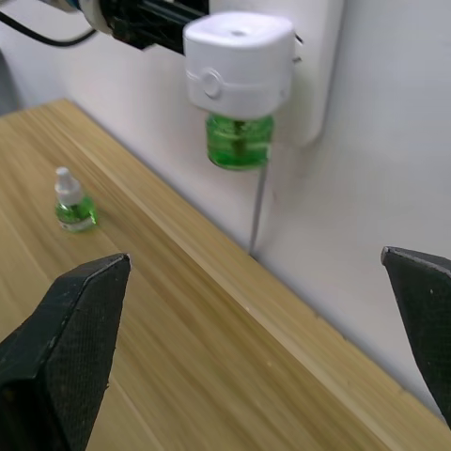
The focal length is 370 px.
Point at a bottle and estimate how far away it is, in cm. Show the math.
Pixel: (75, 210)
Endpoints: (64, 167), (80, 231)
Apparent size = sqrt((80 - 64)^2 + (231 - 167)^2) = 66 px
Physical size ≈ 7.5 cm
Distance from the camera = focal length * physical size / apparent size = 370 * 7.5 / 66 = 42.0 cm
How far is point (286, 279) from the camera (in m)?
0.393
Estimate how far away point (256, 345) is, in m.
0.335
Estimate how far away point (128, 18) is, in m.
0.245
